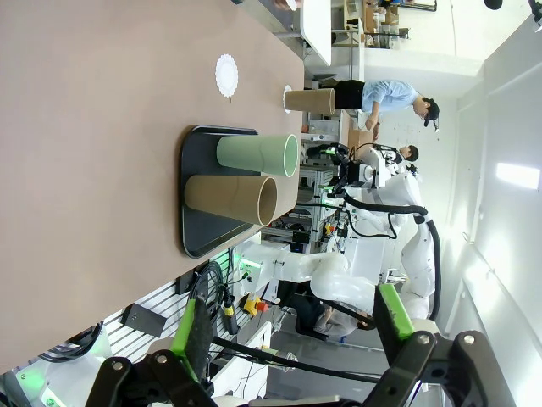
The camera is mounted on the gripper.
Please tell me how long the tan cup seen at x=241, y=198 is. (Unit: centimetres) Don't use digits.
seventeen centimetres
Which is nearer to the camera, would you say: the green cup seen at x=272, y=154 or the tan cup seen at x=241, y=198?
the tan cup
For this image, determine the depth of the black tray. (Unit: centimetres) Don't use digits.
sixty-four centimetres
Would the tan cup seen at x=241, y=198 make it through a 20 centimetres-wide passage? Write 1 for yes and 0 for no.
1
